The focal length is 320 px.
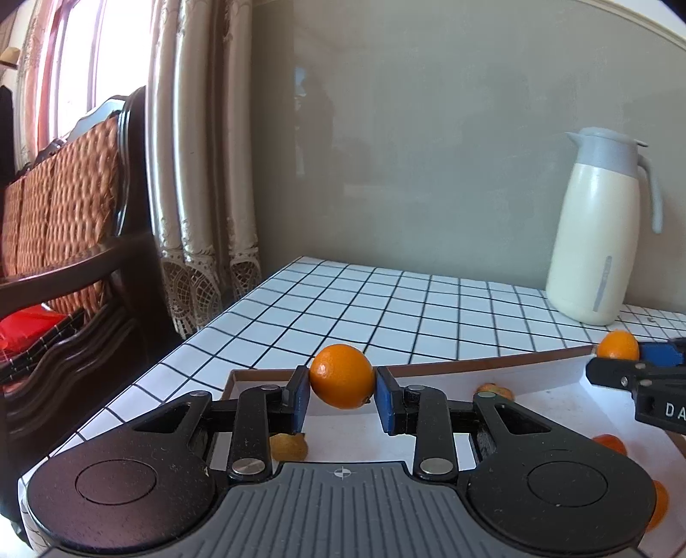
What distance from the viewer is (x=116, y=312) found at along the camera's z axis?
566mm

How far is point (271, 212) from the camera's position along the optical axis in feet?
1.992

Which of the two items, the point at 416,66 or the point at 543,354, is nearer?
the point at 543,354

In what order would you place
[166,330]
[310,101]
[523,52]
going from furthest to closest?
[166,330], [310,101], [523,52]

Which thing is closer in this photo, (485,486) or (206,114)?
(485,486)

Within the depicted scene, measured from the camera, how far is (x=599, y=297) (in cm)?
33.7

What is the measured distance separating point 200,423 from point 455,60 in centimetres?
56.8

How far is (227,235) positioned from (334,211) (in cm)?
19.9

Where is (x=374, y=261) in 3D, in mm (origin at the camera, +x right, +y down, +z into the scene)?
(55, -64, 577)

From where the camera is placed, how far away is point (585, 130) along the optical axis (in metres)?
0.301

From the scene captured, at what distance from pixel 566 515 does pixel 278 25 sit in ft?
2.352

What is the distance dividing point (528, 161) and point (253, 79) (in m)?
0.526

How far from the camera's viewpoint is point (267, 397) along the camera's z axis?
10.0 cm

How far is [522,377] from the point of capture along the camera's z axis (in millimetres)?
243

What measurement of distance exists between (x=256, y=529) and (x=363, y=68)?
59.1cm

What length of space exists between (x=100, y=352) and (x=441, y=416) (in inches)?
26.42

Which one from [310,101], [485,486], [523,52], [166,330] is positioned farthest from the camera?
[166,330]

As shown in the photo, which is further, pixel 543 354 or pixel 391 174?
pixel 391 174

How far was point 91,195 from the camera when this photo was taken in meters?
0.543

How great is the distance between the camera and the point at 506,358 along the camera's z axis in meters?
0.238

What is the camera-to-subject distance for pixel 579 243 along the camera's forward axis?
1.124 ft

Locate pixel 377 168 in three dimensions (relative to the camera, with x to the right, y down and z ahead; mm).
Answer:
(57, -216, 512)

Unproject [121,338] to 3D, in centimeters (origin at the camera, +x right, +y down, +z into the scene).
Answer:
(-46.5, 8.7, 55.1)
